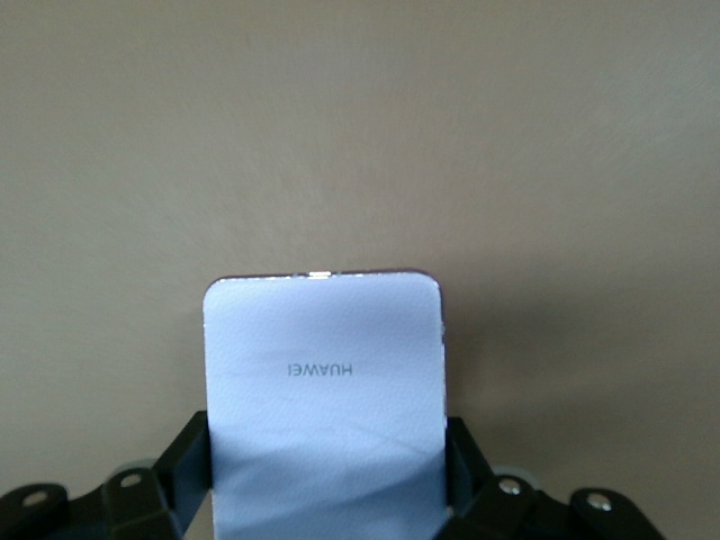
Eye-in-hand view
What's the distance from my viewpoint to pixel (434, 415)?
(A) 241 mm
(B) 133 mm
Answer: B
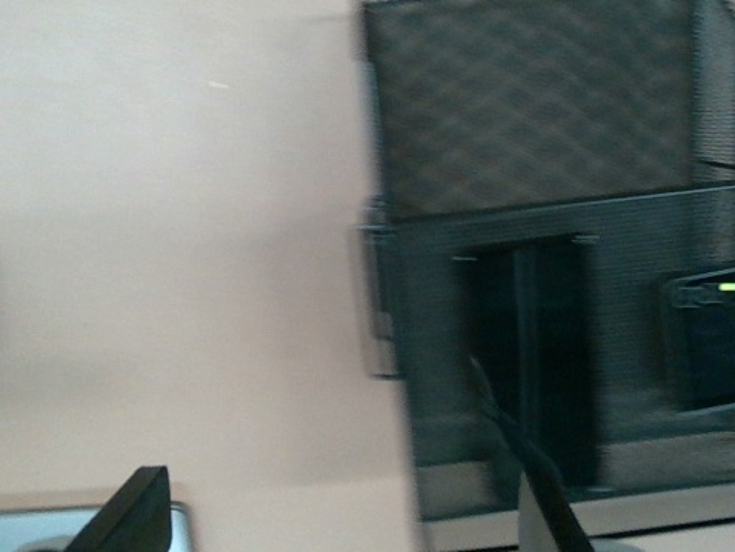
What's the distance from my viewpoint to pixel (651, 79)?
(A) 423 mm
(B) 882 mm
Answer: A
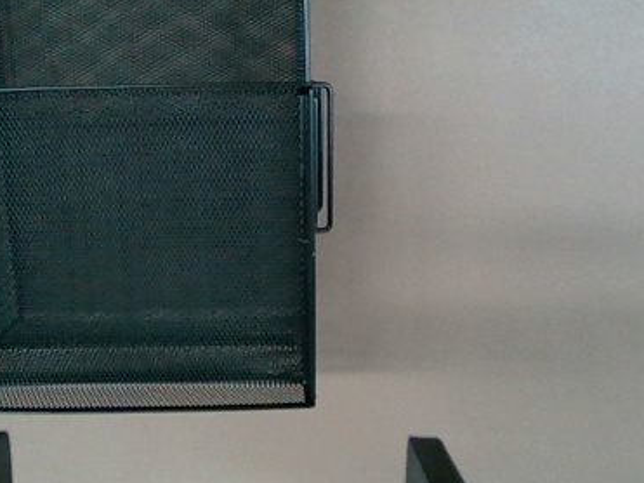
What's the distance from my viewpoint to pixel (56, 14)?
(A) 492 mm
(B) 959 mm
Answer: A
